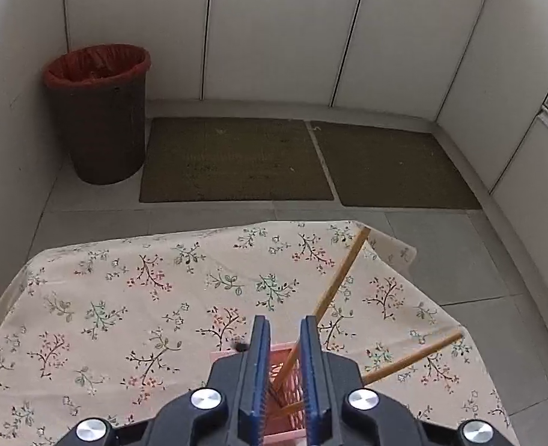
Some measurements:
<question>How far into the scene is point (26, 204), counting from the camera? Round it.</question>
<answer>~70 cm</answer>
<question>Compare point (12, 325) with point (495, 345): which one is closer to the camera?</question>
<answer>point (12, 325)</answer>
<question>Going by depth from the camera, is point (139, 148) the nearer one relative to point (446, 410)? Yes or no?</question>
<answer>no</answer>
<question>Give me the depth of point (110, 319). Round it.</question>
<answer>~37 cm</answer>
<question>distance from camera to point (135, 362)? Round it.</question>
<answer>~35 cm</answer>
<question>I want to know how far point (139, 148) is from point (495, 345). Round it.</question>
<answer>~100 cm</answer>
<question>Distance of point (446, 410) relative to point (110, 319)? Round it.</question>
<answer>~39 cm</answer>
